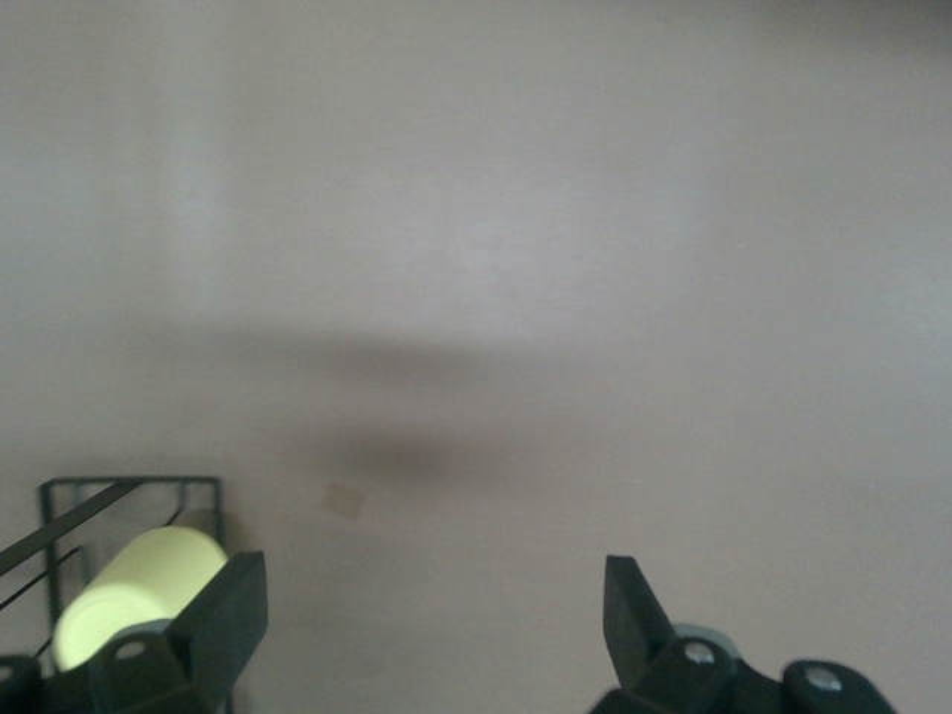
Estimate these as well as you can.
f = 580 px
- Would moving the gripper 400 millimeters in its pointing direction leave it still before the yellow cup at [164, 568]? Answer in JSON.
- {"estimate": false}
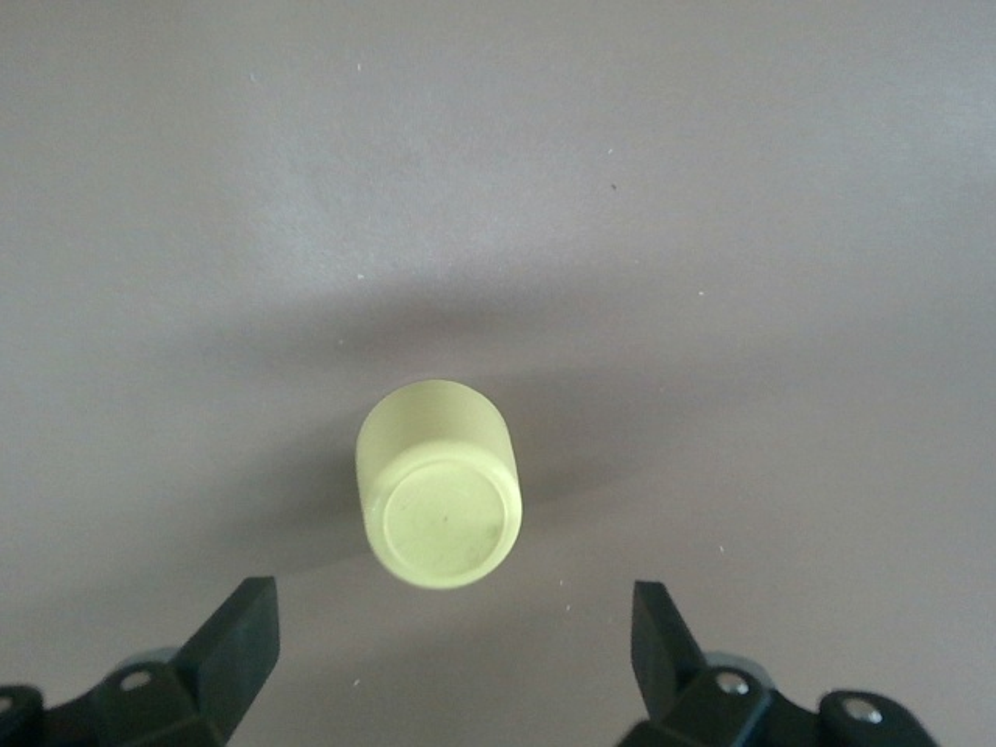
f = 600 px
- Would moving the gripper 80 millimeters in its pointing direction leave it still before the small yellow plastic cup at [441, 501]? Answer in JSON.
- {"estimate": false}
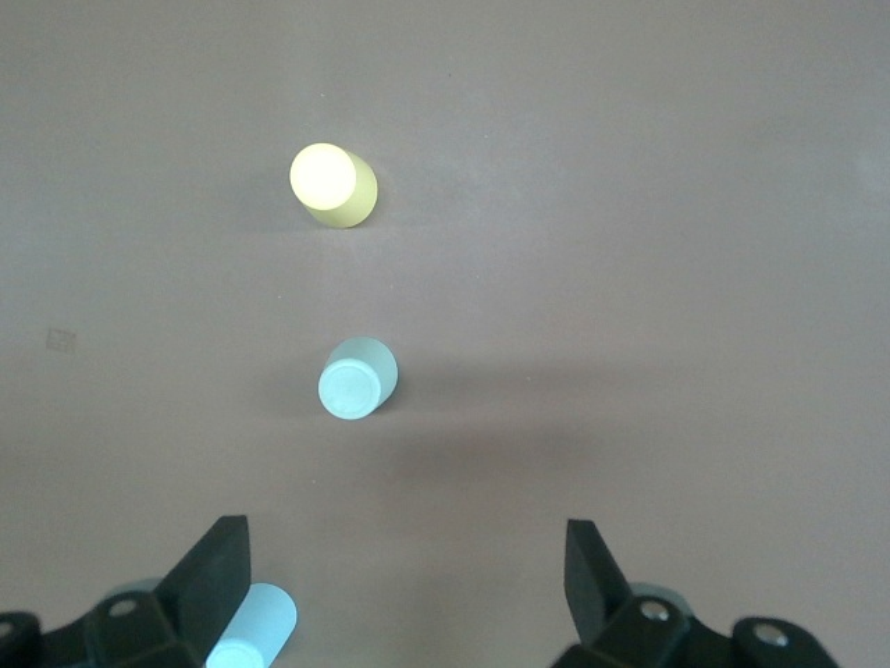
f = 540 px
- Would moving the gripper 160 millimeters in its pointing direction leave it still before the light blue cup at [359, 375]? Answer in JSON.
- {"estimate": true}
